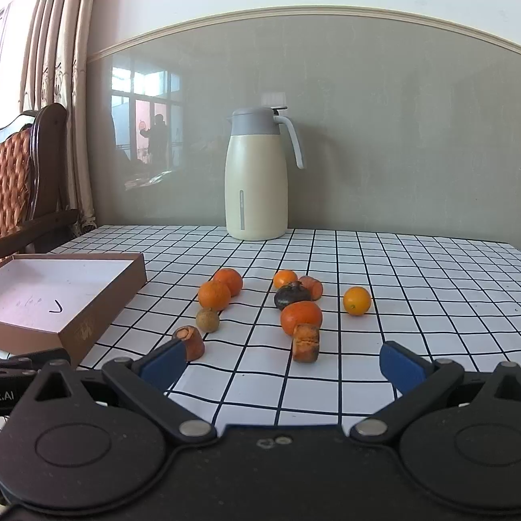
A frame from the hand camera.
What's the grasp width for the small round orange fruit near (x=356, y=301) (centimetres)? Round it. 3 cm
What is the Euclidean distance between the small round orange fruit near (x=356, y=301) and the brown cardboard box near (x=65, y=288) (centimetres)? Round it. 44 cm
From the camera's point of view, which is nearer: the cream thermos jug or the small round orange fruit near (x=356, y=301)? The small round orange fruit
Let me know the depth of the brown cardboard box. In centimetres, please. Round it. 39 cm
